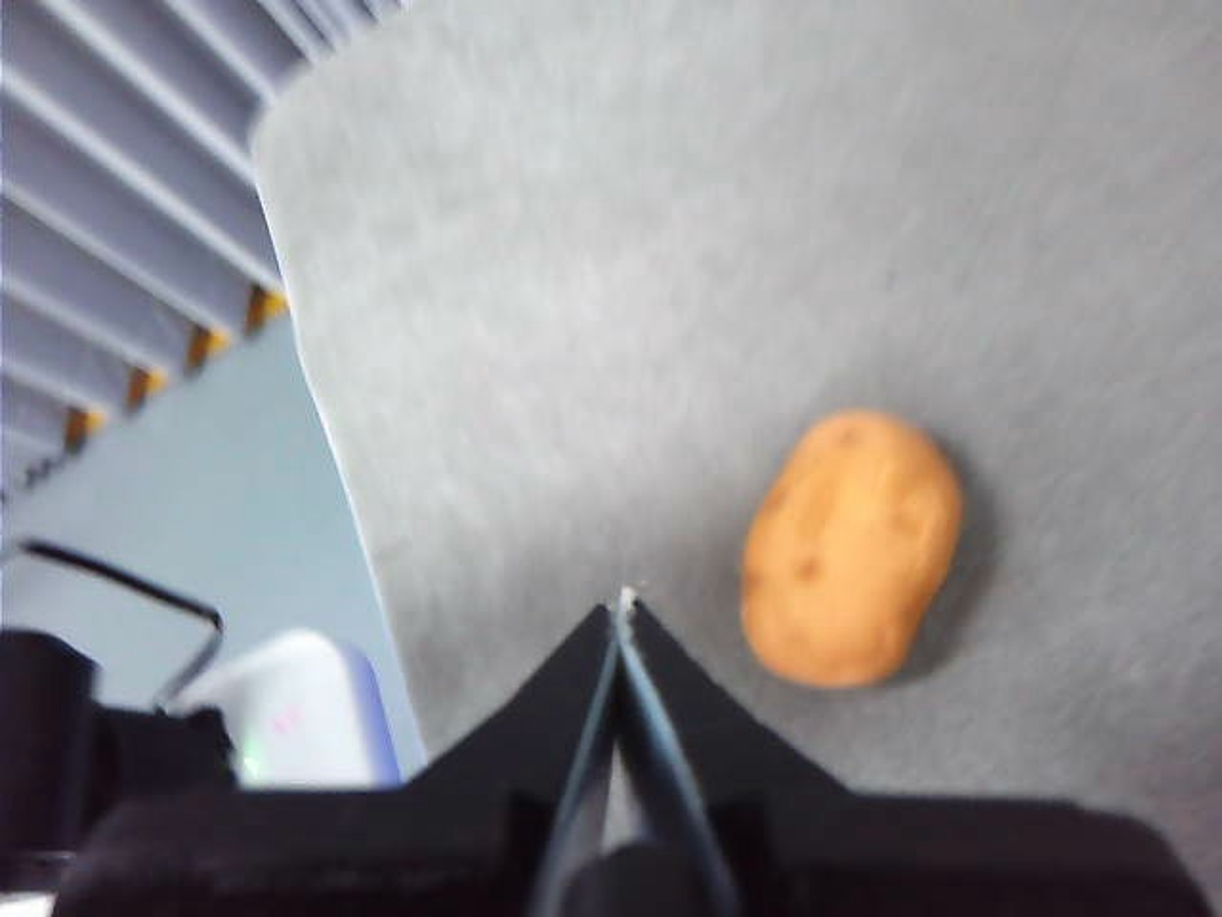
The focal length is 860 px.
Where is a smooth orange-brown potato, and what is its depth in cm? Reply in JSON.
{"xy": [854, 530], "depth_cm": 25.6}
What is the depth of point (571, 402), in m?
0.37
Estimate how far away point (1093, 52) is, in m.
0.34
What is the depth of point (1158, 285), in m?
0.30
